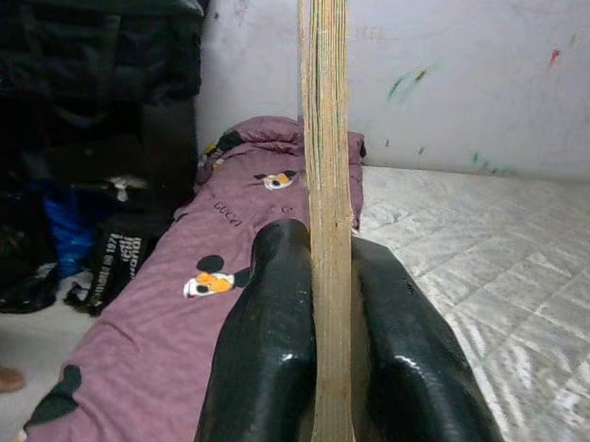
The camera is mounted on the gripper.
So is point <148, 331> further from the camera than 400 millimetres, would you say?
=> yes
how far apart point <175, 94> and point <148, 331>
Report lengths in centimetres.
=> 63 centimetres
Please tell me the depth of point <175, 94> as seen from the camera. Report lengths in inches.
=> 39 inches
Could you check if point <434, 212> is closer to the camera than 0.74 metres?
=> no
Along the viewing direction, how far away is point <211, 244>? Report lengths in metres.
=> 0.82 metres
